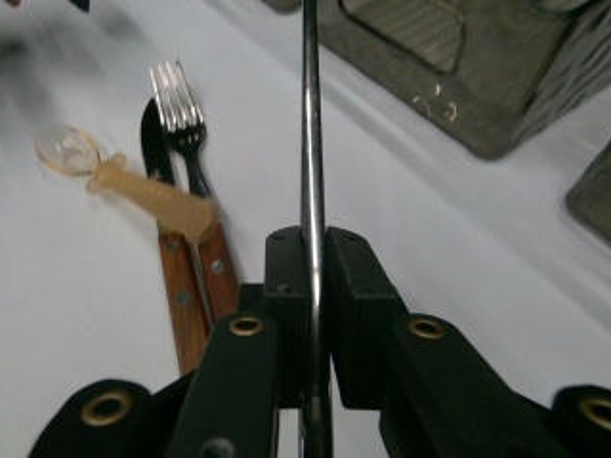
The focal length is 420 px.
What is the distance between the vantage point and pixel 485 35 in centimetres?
17.1

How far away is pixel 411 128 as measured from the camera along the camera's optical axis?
22.6 cm

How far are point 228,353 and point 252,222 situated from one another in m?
0.142

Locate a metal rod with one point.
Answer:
(308, 115)

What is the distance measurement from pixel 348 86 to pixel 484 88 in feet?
0.273

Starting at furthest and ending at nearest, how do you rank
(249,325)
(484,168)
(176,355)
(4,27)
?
(4,27) → (484,168) → (176,355) → (249,325)

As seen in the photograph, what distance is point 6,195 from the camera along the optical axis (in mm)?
222

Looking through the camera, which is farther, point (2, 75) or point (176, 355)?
point (2, 75)

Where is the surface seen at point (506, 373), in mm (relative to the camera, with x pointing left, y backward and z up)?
(-73, -158, -53)

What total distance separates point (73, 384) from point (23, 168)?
0.141m

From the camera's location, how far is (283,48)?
27.3 centimetres

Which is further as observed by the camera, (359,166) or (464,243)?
(359,166)

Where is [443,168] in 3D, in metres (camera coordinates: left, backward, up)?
(-0.067, -0.210, 0.030)

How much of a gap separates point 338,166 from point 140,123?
12.2 cm

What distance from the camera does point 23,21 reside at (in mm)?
321

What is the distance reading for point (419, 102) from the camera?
224 mm

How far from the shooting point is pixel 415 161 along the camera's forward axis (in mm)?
214

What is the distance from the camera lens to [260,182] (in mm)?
214
